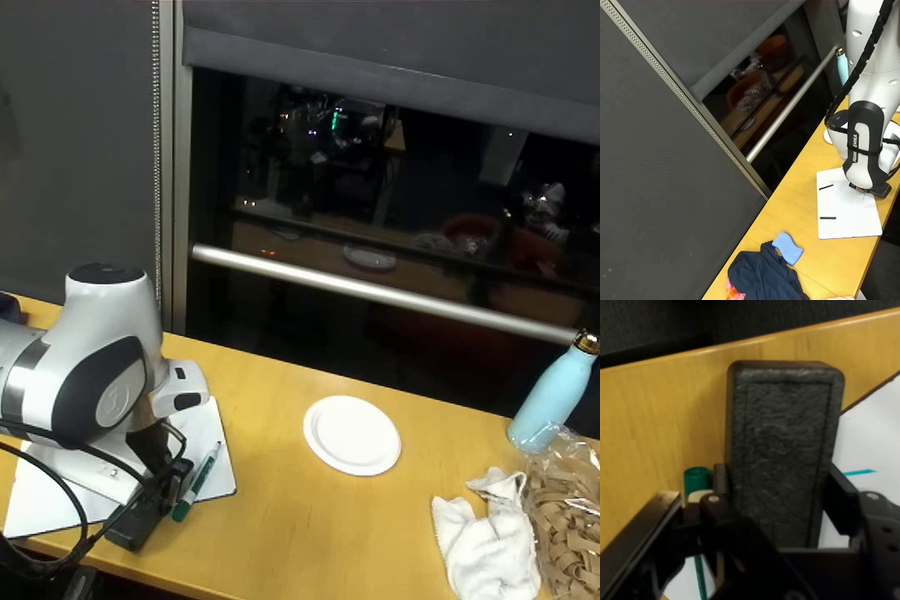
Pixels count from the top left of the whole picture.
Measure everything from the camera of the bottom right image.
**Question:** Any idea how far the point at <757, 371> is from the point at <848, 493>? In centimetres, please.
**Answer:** 6.6 cm.

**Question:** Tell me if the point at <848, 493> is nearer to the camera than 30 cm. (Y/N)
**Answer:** Y.

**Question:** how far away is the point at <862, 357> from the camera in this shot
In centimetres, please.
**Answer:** 16.9 cm.

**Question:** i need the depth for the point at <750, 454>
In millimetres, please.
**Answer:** 145 mm.

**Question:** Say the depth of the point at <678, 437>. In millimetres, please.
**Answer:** 187 mm.

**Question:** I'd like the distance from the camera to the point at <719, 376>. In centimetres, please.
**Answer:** 17.5 cm.

